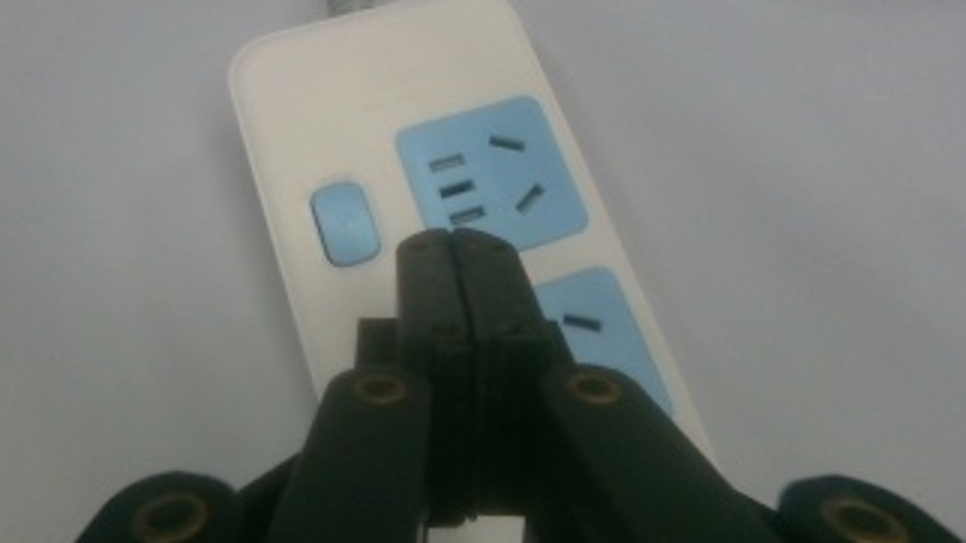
Query: width of the small blue switch located at 343,211 (cm)? Just the number.
Result: 1.1
Query: Straight-line distance, the small blue switch located at 343,211 to the power strip located at 409,139 (cm)? Just the number.
Result: 2.2
Query: Need depth of the small blue switch located at 343,211 from the camera. Measure in cm. Just the number.
Result: 13.8
Query: Guess the length of the small blue switch located at 343,211. Measure in cm. Just the number.
Result: 1.8
